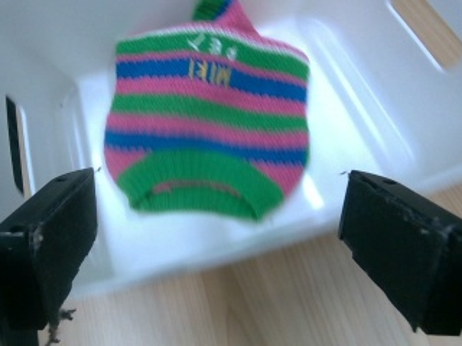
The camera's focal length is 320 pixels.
Report the longest visible dimension of the ribbed green cuff at pixel column 211, row 169. Don't use digits.
five inches

